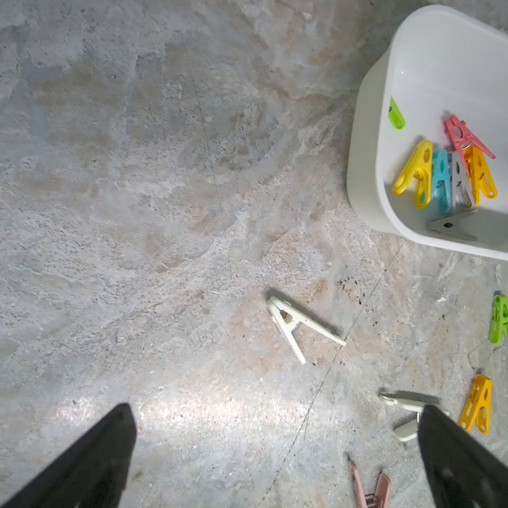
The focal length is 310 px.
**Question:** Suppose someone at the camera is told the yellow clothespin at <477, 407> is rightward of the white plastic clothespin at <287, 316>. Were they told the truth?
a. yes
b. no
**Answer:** a.

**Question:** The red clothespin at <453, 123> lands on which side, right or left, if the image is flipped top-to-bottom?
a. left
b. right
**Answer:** b.

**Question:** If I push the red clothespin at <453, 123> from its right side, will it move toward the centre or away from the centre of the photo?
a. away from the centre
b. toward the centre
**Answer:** b.

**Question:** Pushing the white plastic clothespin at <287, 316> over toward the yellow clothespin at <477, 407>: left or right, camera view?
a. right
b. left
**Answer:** a.

